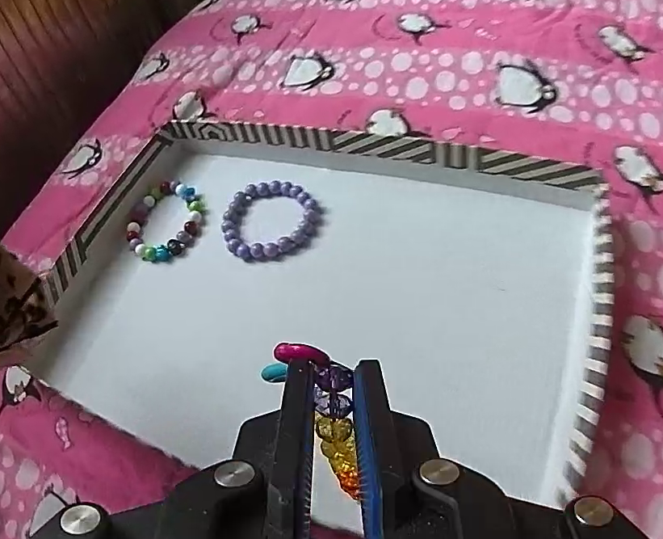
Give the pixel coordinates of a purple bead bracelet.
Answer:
[274,226]

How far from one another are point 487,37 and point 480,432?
1.090ft

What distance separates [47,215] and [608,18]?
1.755 ft

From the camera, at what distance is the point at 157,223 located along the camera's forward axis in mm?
355

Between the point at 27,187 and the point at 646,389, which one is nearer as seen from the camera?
the point at 646,389

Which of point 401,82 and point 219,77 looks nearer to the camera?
point 401,82

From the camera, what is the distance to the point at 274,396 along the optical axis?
26.0cm

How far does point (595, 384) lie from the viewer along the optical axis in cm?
19.5

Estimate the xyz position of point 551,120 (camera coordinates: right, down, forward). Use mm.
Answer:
(168, -111, 341)

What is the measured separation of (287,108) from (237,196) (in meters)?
0.111

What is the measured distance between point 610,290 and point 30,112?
62.6cm

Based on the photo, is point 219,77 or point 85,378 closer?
point 85,378

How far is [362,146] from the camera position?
32.3 cm

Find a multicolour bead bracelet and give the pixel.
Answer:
(169, 222)

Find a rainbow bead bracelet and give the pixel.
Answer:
(338, 428)

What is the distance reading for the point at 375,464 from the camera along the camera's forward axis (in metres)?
0.078

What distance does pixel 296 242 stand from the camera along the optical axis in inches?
12.36

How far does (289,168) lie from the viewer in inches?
14.14

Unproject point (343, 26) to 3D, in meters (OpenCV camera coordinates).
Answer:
(0.013, -0.240, 0.452)

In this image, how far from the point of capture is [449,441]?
8.98 inches
